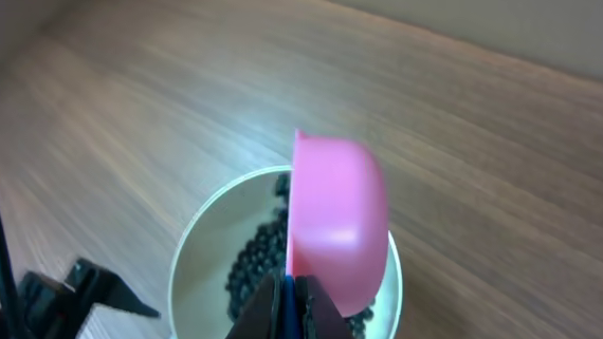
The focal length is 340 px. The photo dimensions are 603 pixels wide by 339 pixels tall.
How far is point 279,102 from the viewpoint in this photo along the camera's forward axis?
0.43m

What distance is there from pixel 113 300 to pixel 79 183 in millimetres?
294

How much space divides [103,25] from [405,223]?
634mm

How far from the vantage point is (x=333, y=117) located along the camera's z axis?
1.319 feet

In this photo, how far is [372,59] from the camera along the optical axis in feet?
1.39

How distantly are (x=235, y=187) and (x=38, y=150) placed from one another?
430 mm

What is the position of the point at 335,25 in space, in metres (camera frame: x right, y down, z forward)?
(0.046, -0.195, 0.463)

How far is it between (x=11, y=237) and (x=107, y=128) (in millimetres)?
195

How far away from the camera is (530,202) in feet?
1.02

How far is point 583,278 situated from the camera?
0.28 metres

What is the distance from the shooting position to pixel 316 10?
48.6 cm

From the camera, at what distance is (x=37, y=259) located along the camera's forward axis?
428mm

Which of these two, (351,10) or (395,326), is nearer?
(395,326)

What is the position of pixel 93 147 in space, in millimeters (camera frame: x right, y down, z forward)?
(-302, -32, 488)

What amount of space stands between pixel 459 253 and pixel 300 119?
0.727 ft

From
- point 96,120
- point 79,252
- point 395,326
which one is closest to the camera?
point 395,326

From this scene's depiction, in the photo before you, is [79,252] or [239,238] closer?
[239,238]

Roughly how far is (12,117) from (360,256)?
70.1 centimetres

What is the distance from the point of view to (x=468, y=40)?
0.40m

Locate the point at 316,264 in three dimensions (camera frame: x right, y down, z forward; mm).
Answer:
(5, 31, 114)

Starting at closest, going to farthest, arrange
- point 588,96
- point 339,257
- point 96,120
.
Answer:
point 339,257
point 588,96
point 96,120

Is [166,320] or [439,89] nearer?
[166,320]

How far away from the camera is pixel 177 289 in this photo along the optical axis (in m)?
0.26
